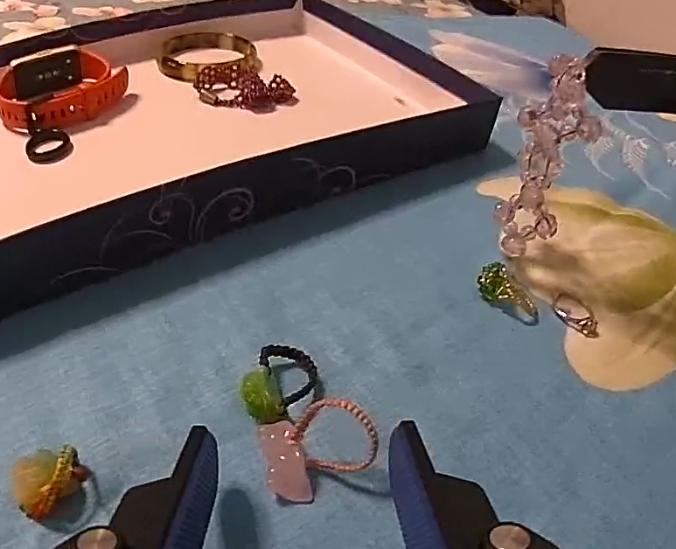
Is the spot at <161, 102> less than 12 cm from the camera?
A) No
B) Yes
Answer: A
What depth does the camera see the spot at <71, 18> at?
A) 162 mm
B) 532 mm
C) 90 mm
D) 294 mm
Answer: B
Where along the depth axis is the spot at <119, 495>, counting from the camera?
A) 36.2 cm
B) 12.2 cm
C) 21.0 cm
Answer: B
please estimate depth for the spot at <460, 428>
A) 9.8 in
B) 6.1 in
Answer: B
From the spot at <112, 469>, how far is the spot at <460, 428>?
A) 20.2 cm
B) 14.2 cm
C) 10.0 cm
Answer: C
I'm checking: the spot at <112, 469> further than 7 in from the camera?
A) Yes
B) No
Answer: B
